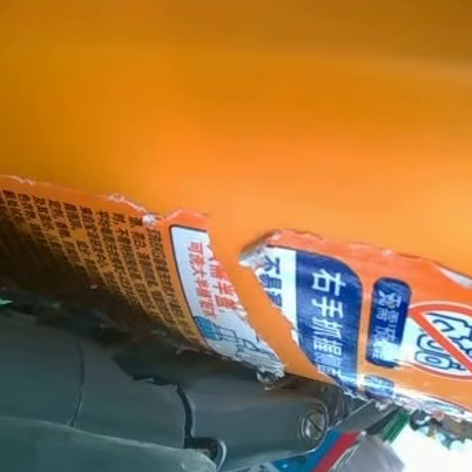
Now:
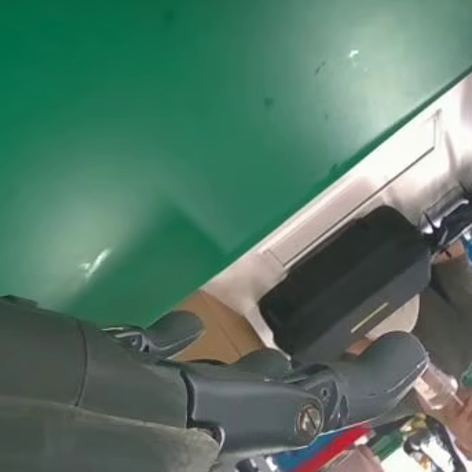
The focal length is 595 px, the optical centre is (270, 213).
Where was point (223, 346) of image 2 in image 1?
hidden
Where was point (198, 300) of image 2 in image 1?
hidden
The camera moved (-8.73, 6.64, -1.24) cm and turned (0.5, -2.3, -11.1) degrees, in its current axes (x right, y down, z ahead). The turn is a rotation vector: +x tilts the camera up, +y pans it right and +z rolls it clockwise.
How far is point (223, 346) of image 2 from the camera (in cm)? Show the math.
Same point in image 1: hidden, so can't triangulate
Depth by eye ≈ 68.7 cm
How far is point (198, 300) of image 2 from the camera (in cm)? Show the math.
Same point in image 1: hidden, so can't triangulate
Depth by eye ≈ 71.8 cm
